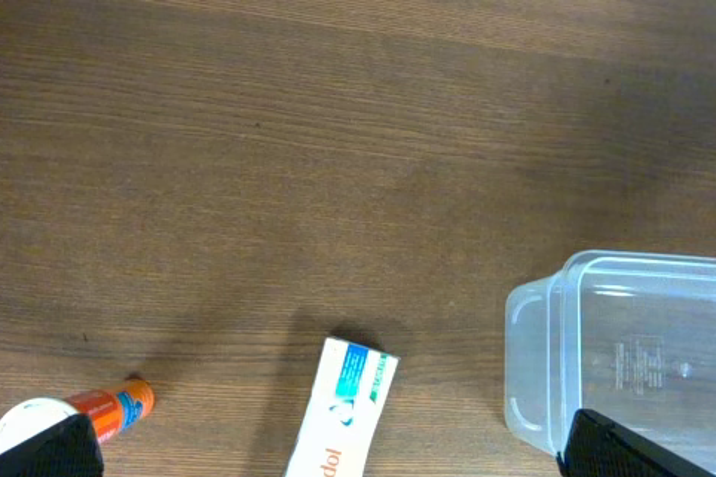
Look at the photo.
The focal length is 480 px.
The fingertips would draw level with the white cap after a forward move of 7.5 cm.
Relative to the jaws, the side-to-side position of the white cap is 12.0 cm left.
